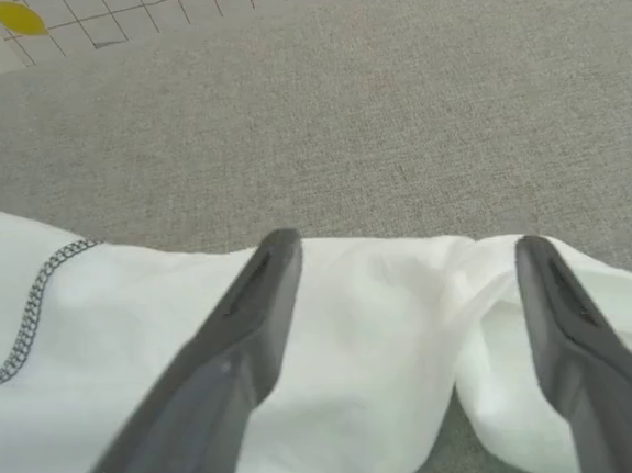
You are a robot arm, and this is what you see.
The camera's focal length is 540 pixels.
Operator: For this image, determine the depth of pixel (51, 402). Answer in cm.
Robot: Somewhere near 17.4 cm.
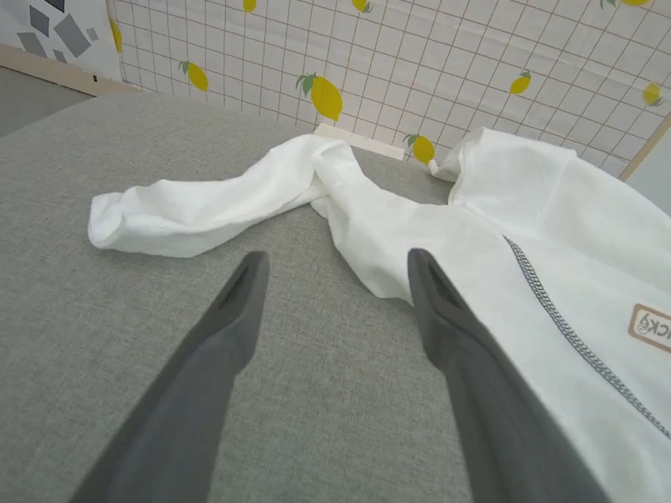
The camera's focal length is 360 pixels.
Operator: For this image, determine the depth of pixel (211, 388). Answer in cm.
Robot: Somewhere near 7.2 cm.
